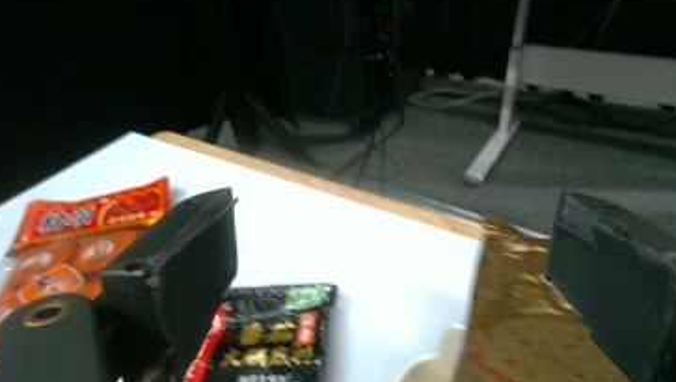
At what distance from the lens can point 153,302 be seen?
0.216ft

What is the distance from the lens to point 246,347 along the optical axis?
1.122 feet

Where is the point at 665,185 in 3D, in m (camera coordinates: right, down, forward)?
(1.166, -0.020, 1.391)

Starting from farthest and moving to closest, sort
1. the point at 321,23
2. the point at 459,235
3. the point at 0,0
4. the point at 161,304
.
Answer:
the point at 321,23
the point at 0,0
the point at 459,235
the point at 161,304

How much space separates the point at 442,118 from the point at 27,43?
1.56 meters

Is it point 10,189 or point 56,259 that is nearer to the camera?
point 56,259

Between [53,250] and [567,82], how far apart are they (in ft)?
5.29

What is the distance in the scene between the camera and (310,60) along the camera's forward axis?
1.55m

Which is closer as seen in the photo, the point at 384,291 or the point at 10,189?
the point at 384,291

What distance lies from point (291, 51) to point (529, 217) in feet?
3.39

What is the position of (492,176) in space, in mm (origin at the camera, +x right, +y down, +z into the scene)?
(597, -58, 1542)

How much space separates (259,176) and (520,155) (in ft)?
4.44

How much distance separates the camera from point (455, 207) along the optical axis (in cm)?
142.0

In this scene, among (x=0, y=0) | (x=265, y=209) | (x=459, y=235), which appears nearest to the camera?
(x=459, y=235)

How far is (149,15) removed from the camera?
1405 mm

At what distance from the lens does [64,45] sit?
1158 millimetres

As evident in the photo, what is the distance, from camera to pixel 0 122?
3.418 ft

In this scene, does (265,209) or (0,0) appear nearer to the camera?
(265,209)

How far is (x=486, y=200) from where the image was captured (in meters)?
1.44

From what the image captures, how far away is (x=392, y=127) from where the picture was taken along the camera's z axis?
6.256 feet

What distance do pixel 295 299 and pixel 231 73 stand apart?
1424 mm

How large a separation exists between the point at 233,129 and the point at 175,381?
5.818 ft

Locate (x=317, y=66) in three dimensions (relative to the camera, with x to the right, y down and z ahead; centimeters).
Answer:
(-7.8, -48.3, 157.4)
